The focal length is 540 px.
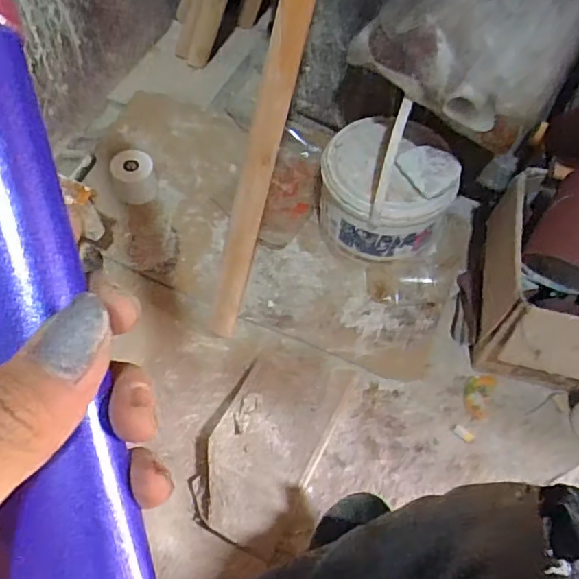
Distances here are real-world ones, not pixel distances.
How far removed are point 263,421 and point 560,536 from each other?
0.42 metres

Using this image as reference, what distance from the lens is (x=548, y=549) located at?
0.29 m

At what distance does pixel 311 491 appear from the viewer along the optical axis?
2.048 feet

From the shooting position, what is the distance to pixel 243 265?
673mm

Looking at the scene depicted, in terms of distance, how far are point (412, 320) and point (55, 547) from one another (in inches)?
25.57

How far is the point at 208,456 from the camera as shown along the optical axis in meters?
0.64

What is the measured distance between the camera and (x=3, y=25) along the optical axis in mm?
129

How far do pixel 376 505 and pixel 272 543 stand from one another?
122 millimetres

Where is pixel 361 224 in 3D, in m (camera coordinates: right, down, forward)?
(0.095, -0.086, 0.717)

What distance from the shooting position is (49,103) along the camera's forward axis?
2.734 feet

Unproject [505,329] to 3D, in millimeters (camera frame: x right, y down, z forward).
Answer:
(245, 46, 612)

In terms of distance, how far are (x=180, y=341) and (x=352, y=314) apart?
0.24 m

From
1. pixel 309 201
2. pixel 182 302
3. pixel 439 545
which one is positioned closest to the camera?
pixel 439 545

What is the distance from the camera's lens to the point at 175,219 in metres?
0.83

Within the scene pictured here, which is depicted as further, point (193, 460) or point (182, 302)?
point (182, 302)

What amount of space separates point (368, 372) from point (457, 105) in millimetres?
344

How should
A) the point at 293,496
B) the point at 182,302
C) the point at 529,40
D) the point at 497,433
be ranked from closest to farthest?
the point at 529,40, the point at 293,496, the point at 497,433, the point at 182,302

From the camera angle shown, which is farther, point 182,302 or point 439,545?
point 182,302

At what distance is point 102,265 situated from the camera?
0.78 meters

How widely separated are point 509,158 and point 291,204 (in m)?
0.32

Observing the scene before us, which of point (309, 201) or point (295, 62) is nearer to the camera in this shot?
point (295, 62)

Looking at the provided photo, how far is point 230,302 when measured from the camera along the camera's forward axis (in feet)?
2.28

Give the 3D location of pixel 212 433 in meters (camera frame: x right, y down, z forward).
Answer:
(-0.094, 0.175, 0.658)
